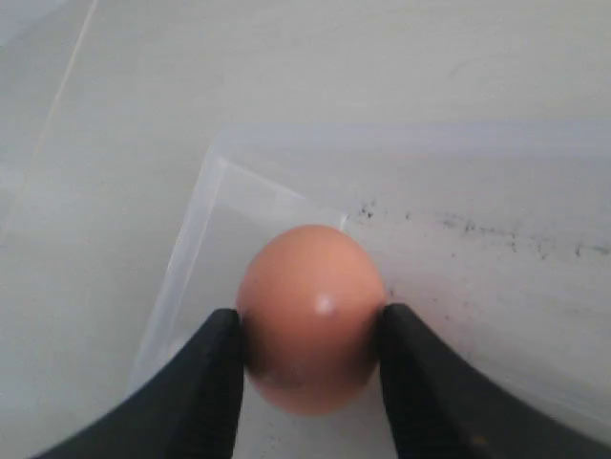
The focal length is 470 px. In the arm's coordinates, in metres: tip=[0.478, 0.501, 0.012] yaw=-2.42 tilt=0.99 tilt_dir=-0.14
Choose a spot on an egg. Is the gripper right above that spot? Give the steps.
Egg: pixel (312, 292)
Where the gripper would land: (309, 345)
Gap right in the image ~ 0.011 m
Gap up in the image ~ 0.011 m
Image right, in the arm's axes = (cos(yaw), sin(yaw)) = (cos(-2.42), sin(-2.42)) = (-0.751, -0.661)
Image up, in the arm's axes = (-sin(yaw), cos(yaw)) = (0.661, -0.751)
Move = gap right * image right + gap up * image up = 0.011 * (-0.751, -0.661) + 0.011 * (0.661, -0.751) = (-0.001, -0.016) m
Target = tip + move = (0.478, 0.501) + (-0.001, -0.016) = (0.477, 0.485) m
Distance to move = sqrt((-0.001)**2 + (-0.016)**2) = 0.016 m
Lined up (within 0.02 m)? 0.016 < 0.02, so yes
